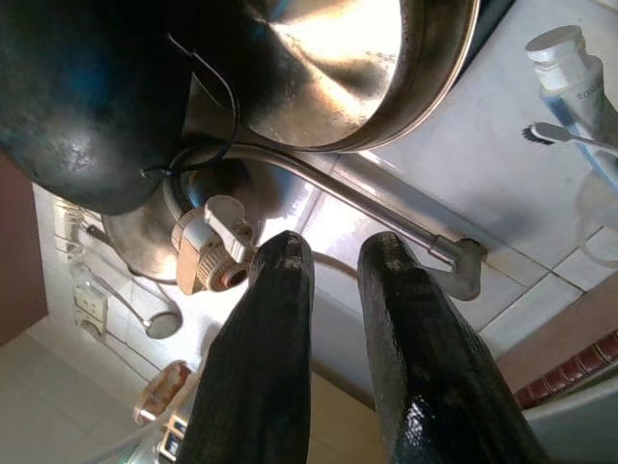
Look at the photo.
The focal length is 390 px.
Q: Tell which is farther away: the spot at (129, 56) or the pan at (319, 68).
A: Of the spot at (129, 56) and the pan at (319, 68), the camera is farther from the pan at (319, 68).
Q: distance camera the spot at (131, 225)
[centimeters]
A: The distance between the lens and the spot at (131, 225) is 46.9 cm.
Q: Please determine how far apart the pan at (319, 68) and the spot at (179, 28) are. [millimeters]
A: The spot at (179, 28) lies at a distance from the pan at (319, 68) of about 105 mm.
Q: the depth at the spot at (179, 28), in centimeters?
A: The z-distance from the camera to the spot at (179, 28) is 26.7 cm.
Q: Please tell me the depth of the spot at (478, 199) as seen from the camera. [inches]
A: From the lens, the spot at (478, 199) is about 15.0 in away.
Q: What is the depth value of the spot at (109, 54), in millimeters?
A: The spot at (109, 54) sits 251 mm from the camera.
